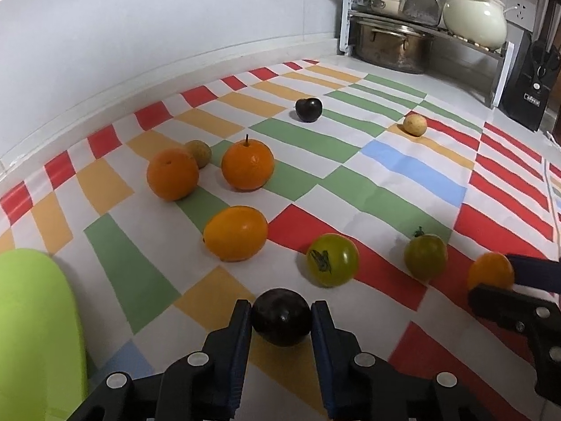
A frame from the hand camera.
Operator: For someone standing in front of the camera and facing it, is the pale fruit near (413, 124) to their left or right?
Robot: left
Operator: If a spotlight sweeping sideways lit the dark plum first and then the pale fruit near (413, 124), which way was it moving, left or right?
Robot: right
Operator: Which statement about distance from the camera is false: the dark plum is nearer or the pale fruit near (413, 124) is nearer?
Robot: the pale fruit is nearer
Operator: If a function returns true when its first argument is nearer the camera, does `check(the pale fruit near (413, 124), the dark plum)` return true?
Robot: no
